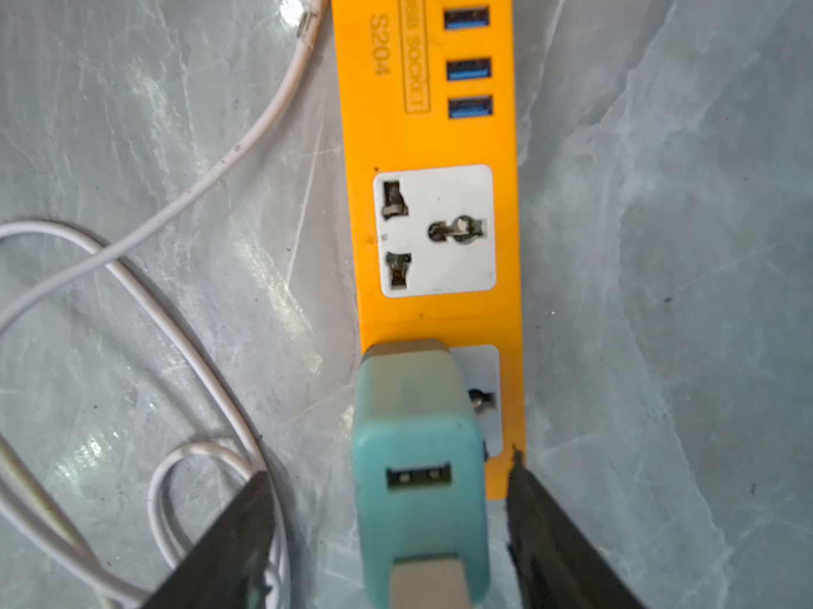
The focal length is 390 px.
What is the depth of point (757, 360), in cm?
15.0
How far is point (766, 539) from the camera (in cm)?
16.0
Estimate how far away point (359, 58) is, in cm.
10.8
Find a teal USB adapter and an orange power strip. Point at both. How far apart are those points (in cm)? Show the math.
Teal USB adapter: at (420, 503), depth ≈ 7.5 cm
Orange power strip: at (427, 142), depth ≈ 11.0 cm
Offset in the image plane ≈ 7.6 cm
Depth offset = 11.0 − 7.5 = 3.5 cm
Total distance = √(offset in the image plane² + depth offset²) = √(7.6² + 3.5²) = 8.4 cm
